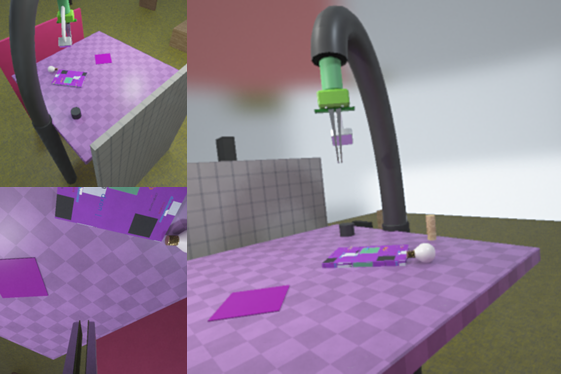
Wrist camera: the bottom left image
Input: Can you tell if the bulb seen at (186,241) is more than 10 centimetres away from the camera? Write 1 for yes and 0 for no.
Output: 1
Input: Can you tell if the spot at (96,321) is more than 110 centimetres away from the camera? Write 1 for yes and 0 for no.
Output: 0
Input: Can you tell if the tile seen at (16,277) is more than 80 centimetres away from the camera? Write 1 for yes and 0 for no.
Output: 0
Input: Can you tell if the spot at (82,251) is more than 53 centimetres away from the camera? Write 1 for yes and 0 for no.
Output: 0
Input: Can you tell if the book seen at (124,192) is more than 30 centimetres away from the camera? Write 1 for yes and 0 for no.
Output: 0
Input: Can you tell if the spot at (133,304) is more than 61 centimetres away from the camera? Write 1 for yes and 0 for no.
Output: 0
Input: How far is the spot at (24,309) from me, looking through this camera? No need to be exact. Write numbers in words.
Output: forty-four centimetres
